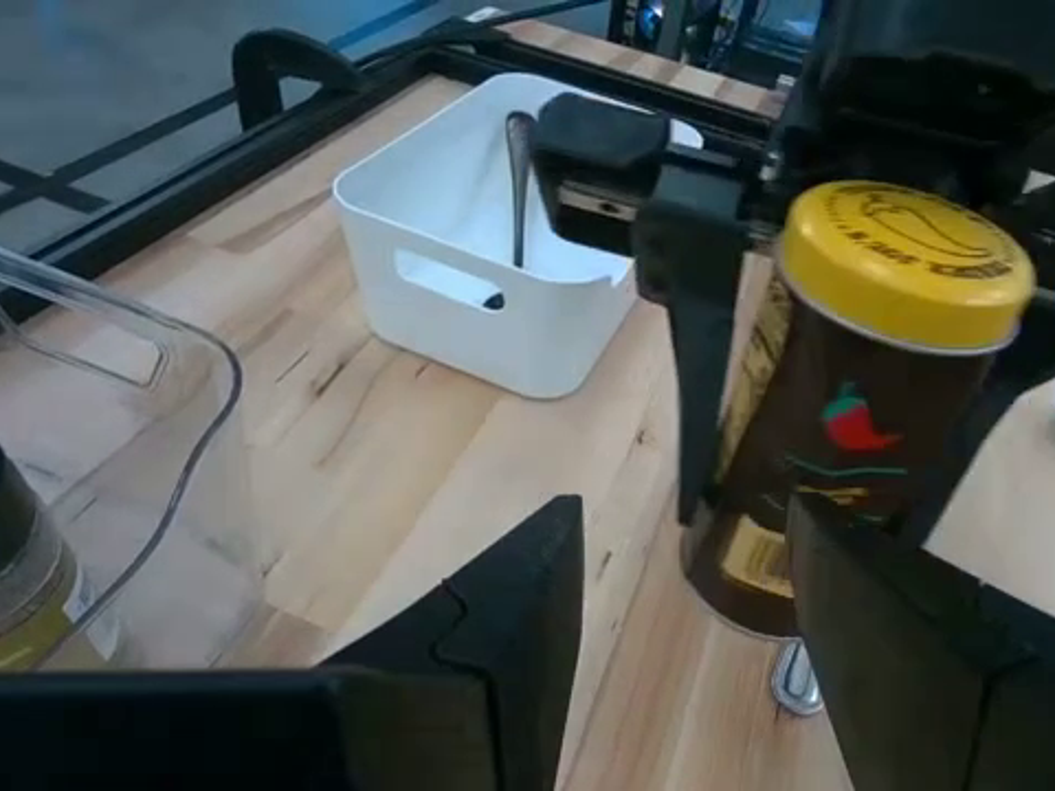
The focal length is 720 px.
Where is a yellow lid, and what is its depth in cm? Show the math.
Pixel: (902, 262)
Opposite edges: (785, 224), (1024, 304)
Apparent size = √((1024 - 785)² + (304 - 224)²) = 252 px
Real size ≈ 4.6 cm
Depth = focal length · real size / apparent size = 720 · 4.6 / 252 = 13.1 cm
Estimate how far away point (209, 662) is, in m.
0.251
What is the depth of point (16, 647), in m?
0.189
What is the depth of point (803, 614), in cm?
9.9
